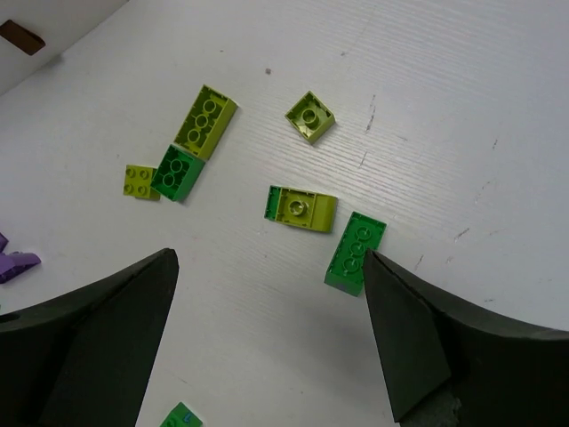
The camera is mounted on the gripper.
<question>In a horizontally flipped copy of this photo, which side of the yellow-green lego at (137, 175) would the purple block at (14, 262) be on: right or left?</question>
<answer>right</answer>
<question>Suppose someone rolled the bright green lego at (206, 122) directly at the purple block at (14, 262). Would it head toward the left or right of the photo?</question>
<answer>left</answer>
